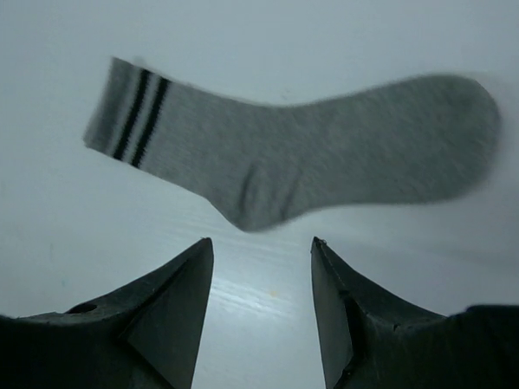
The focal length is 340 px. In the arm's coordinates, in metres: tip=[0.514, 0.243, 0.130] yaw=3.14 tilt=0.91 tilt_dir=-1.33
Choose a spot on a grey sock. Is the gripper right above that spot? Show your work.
Grey sock: pixel (413, 140)
Spot straight below the gripper: (309, 230)
Error right in the image ≈ 0.071 m
Error up in the image ≈ 0.061 m
Image right, in the arm's axes = (cos(yaw), sin(yaw)) = (cos(3.14), sin(3.14)) = (-1.000, 0.002)
Image up, in the arm's axes = (-sin(yaw), cos(yaw)) = (-0.002, -1.000)
Move = error right · image right + error up · image up = 0.071 · (-1.000, 0.002) + 0.061 · (-0.002, -1.000) = (-0.071, -0.061) m
Target = tip + move = (0.514, 0.243) + (-0.071, -0.061) = (0.443, 0.182) m
Distance to move = √((-0.071)² + (-0.061)²) = 0.094 m
Lined up (within 0.02 m)? 0.094 ≥ 0.02, so no
